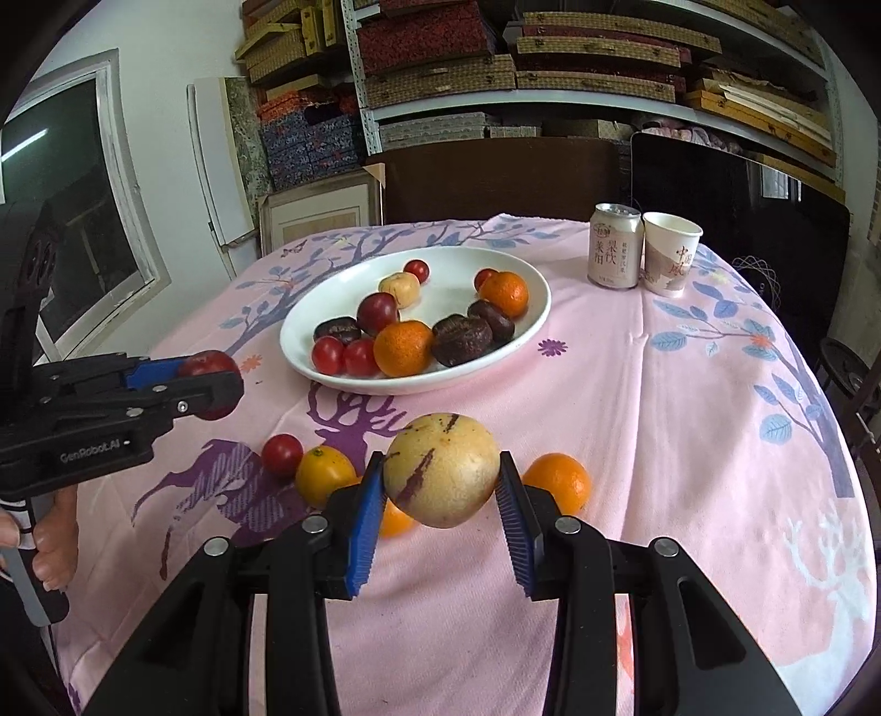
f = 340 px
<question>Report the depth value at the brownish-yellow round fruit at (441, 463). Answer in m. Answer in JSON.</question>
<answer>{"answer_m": 0.099}</answer>
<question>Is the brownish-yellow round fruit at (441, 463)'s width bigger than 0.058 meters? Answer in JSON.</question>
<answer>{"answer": false}</answer>
